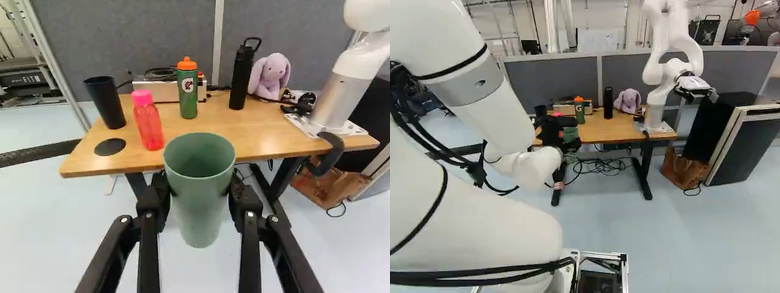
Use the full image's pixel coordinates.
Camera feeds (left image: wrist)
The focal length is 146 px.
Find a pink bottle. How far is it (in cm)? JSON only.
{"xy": [149, 124], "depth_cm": 39.5}
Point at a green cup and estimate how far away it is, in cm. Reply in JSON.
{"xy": [198, 210], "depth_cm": 15.7}
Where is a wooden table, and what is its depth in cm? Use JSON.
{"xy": [256, 135], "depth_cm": 52.9}
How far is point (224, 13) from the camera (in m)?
0.700
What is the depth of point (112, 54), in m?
0.741
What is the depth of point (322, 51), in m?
0.869
